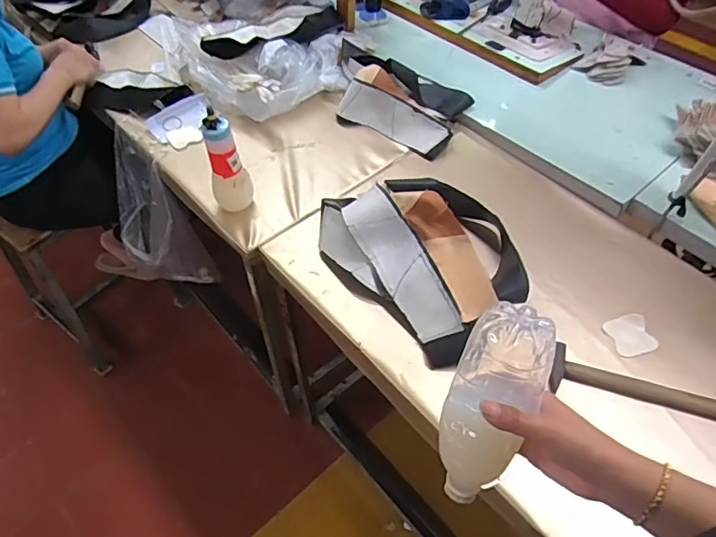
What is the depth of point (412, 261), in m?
0.786
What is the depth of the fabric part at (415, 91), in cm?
111.7
